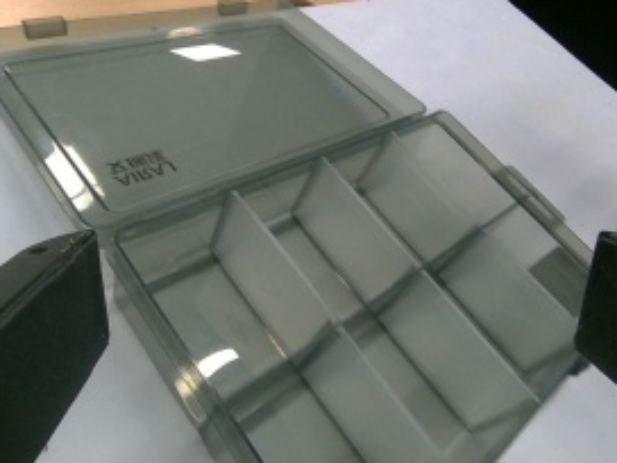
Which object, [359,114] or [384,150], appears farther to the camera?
[359,114]

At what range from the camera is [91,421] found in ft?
0.53

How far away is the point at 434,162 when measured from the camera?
27.6cm

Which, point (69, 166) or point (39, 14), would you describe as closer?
point (69, 166)

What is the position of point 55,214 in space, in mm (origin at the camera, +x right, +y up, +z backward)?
(-105, 7, -199)

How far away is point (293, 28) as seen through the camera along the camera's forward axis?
33.7cm

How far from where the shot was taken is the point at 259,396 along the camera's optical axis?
0.18 m

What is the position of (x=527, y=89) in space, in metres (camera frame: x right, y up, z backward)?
(0.182, 0.118, -0.417)

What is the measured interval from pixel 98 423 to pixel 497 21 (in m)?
0.48

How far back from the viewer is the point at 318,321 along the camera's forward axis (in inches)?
6.82

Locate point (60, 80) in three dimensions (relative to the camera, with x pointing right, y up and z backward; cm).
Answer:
(-12.4, 7.5, -24.0)

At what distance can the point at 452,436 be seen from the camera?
0.670ft

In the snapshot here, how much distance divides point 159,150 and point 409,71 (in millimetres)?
211

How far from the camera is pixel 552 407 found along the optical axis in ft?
0.77

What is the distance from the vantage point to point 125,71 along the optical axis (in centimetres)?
26.0

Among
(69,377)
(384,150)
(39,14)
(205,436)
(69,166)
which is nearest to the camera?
(69,377)

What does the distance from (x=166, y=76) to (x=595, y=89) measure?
0.40 meters

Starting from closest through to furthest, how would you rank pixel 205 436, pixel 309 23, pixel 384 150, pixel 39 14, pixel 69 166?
pixel 205 436 < pixel 69 166 < pixel 384 150 < pixel 39 14 < pixel 309 23

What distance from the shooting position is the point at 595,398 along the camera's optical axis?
0.25m

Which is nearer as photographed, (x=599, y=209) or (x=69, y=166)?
(x=69, y=166)

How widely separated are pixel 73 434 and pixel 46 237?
79 millimetres

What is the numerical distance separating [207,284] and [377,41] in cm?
25.6

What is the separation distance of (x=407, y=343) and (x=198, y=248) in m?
0.10
